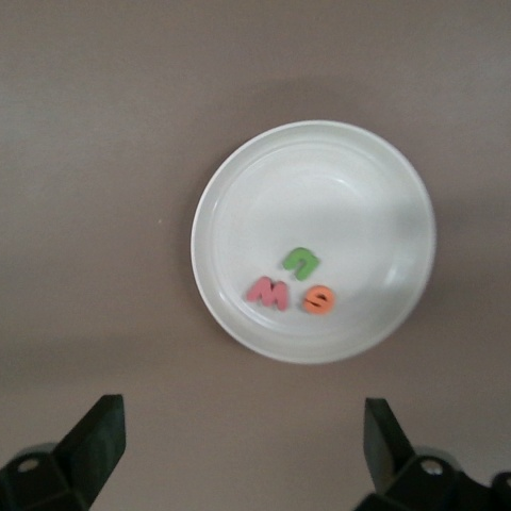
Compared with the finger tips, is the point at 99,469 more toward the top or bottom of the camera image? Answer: bottom
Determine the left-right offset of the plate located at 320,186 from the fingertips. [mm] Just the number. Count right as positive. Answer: 50
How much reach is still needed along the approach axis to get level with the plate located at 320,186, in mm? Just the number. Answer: 188
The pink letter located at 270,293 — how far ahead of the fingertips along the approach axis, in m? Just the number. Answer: 0.192
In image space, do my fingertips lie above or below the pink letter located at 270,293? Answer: below
